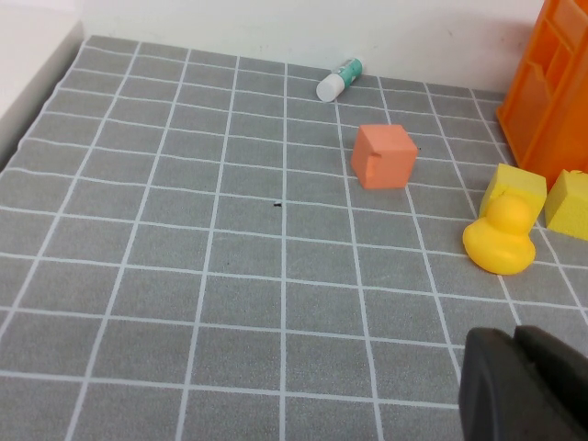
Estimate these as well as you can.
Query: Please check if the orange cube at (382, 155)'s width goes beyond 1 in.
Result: Yes
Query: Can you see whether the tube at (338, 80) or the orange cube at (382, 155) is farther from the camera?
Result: The tube
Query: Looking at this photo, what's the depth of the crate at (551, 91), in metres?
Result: About 0.448 m
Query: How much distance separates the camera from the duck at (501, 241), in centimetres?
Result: About 37.9 cm
